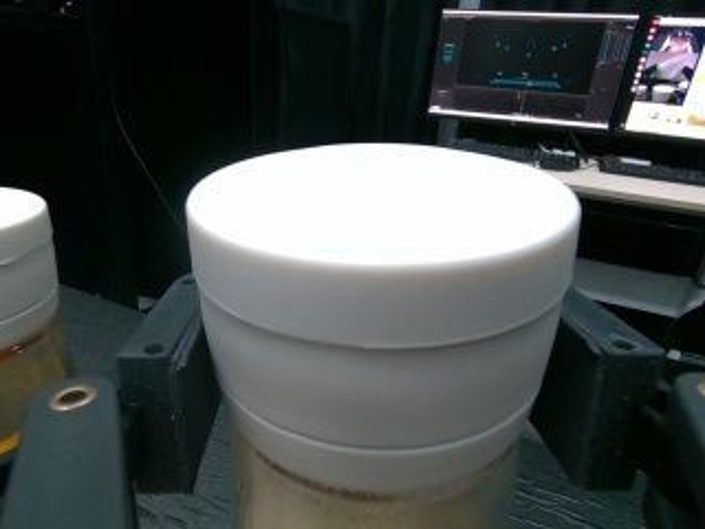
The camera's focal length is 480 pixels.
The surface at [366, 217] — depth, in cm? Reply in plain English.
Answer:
The surface at [366, 217] appears at a camera distance of 6 cm.
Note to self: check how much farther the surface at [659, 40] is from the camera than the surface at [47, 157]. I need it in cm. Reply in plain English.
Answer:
With the surface at [47, 157] set to zero depth, the surface at [659, 40] sits at 36 cm.
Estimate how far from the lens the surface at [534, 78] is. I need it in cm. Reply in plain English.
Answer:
In camera coordinates, the surface at [534, 78] has a depth of 169 cm.
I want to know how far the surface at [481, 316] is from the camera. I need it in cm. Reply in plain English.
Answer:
The camera sees the surface at [481, 316] at a depth of 6 cm.
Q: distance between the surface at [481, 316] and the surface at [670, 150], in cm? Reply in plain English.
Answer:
The distance from the surface at [481, 316] to the surface at [670, 150] is 196 cm.
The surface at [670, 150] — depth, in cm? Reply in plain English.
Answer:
The z-distance from the camera to the surface at [670, 150] is 167 cm.
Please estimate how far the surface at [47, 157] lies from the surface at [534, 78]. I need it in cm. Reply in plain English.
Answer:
The surface at [534, 78] lies at a distance from the surface at [47, 157] of about 154 cm.
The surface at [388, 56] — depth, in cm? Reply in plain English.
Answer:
The estimated depth of the surface at [388, 56] from the camera is 196 cm.
